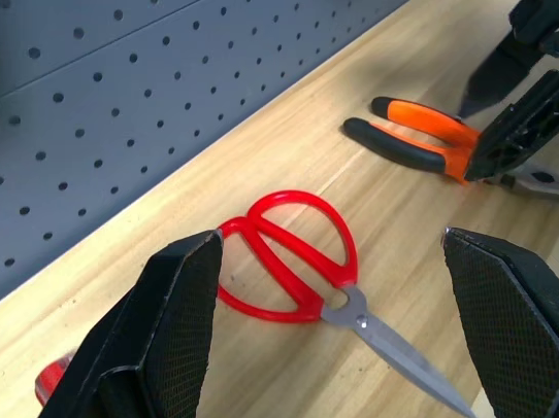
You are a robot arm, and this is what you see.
(1) the camera and pixel column 517, row 74 more than 10 cm apart?
A: No
B: Yes
Solution: B
(2) the camera and pixel column 506, row 395 more than 10 cm apart?
A: Yes
B: No
Solution: B
(3) the camera and pixel column 508, row 222 more than 20 cm apart?
A: No
B: Yes
Solution: B
(4) the camera and pixel column 548, row 222 more than 15 cm apart?
A: No
B: Yes
Solution: B
(5) the camera and pixel column 159, row 144 more than 15 cm apart?
A: Yes
B: No
Solution: A
(6) the camera and pixel column 403, row 294 more than 29 cm apart?
A: No
B: Yes
Solution: A
(7) Estimate the true distance between pixel column 517, row 74 and pixel column 548, row 222.
A: 9.4 cm
B: 6.4 cm
Solution: A
(8) Pixel column 529, row 327 is how far from the camera?
A: 3.3 cm
B: 1.7 cm
C: 0.9 cm
D: 6.6 cm
Solution: D
